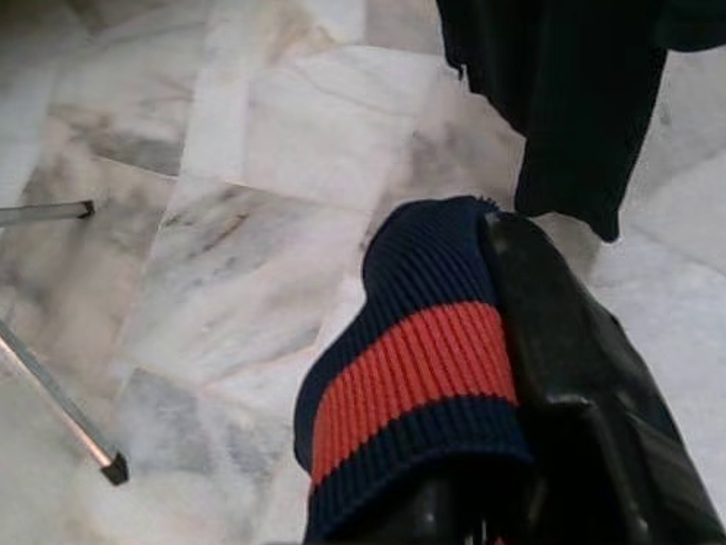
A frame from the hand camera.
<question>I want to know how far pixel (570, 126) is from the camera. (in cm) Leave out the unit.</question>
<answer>47.8</answer>
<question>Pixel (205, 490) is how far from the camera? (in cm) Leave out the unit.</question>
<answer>72.8</answer>
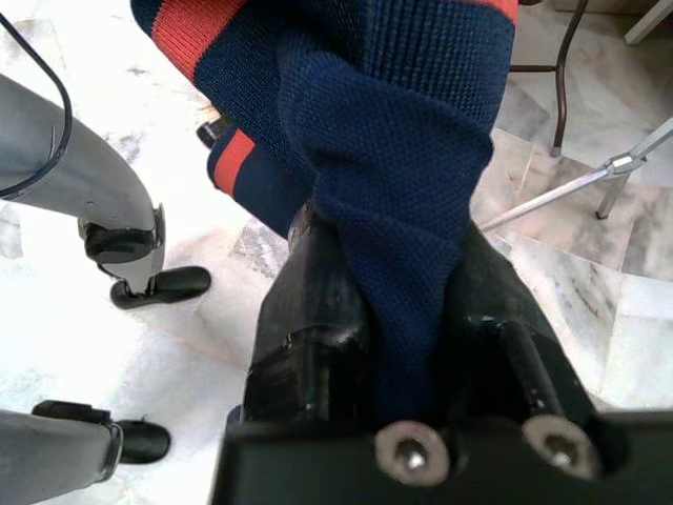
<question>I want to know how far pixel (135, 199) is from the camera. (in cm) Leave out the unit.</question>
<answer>46.1</answer>
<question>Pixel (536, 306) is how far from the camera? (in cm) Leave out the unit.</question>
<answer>6.0</answer>
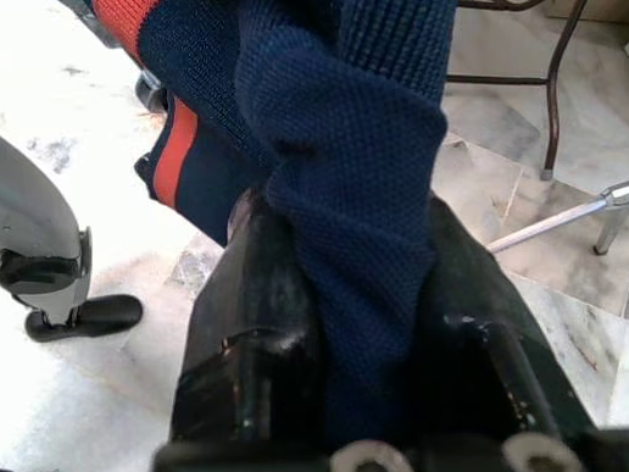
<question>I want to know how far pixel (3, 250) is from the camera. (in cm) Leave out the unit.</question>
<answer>45.8</answer>
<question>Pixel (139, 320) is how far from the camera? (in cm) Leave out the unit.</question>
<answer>82.1</answer>
